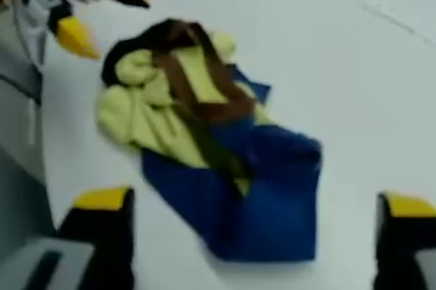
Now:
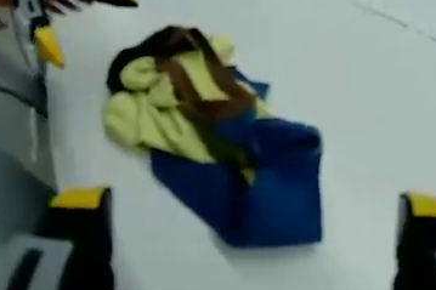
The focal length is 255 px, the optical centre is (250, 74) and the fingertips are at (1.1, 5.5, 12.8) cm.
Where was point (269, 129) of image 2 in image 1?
[267, 138]
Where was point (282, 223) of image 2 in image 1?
[275, 239]
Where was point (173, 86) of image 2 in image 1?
[168, 84]
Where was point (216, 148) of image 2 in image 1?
[210, 153]
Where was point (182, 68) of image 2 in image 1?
[180, 65]
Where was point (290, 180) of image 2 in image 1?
[287, 193]
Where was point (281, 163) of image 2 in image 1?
[279, 174]
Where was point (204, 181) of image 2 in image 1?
[196, 187]
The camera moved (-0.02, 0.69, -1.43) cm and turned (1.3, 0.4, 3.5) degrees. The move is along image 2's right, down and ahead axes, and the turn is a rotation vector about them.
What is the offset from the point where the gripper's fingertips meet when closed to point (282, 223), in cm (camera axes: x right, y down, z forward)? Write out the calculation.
In image 1: (275, 239)
Lens distortion: too large to triangulate
Estimated depth: about 14.7 cm
Right of the camera: about 2.1 cm
Down from the camera: about 9.9 cm
From the fingertips = (right, down, depth) - fingertips = (2.1, 9.9, 14.7) - (1.1, 5.5, 12.8) = (1.0, 4.4, 1.9) cm
Between the fingers? no
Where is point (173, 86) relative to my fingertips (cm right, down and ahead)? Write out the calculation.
In image 1: (168, 84)
Lens distortion: small
With the camera's turn undone = (168, 84) rotated by (-1.3, -0.4, -3.5) degrees = (167, 95)
Parallax in y = 95 - 86 = 9 px, too small to triangulate
Estimated depth: about 23.8 cm
Right of the camera: about -7.5 cm
Down from the camera: about 1.1 cm
From the fingertips = (right, down, depth) - fingertips = (-7.5, 1.1, 23.8) - (1.1, 5.5, 12.8) = (-8.6, -4.4, 11.0) cm
Between the fingers? no
